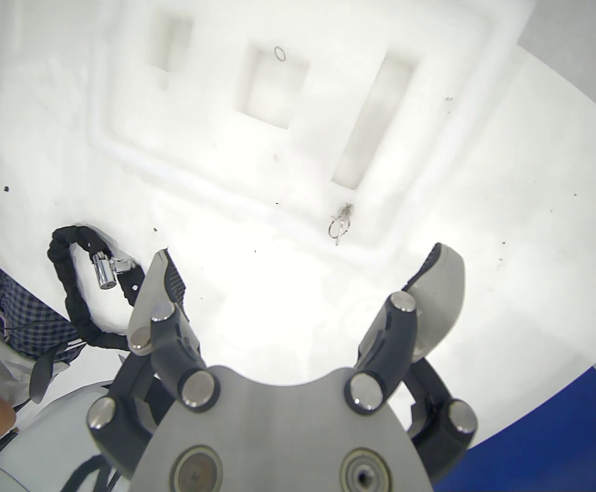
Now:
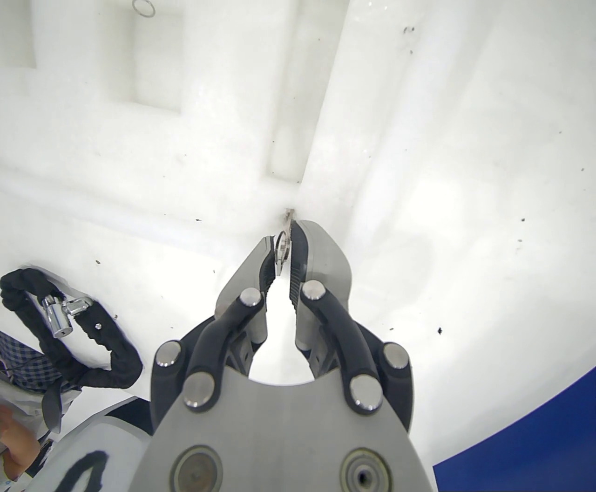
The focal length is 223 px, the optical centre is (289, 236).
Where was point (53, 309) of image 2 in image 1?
[102, 264]
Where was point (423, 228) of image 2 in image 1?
[428, 239]
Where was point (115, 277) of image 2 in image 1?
[165, 245]
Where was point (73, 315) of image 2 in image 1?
[117, 273]
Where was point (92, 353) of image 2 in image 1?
[114, 316]
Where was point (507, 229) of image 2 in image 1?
[491, 248]
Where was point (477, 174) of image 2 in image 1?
[471, 203]
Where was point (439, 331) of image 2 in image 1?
hidden
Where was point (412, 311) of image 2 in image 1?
hidden
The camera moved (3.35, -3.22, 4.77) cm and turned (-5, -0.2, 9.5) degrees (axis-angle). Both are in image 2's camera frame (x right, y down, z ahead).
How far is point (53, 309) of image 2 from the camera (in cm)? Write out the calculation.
In image 1: (102, 264)
Lens distortion: too large to triangulate
Depth ≈ 23.2 cm
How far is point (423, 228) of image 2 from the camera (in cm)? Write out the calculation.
In image 1: (428, 239)
Lens distortion: small
Corrected for the turn = (428, 239) rotated by (5, 0.2, -9.5) degrees = (427, 196)
Parallax in y = 196 - 228 = -32 px
Pixels from centre = 196 - 236 = -40 px
Depth = (focal length * move down - pixels from centre * move ahead) / parallax = (223 * (-3.22) - (-40) * 4.77) / (-32) = (-718.06 - (-190.8)) / (-32) = -527.26 / (-32) = 16.5 cm
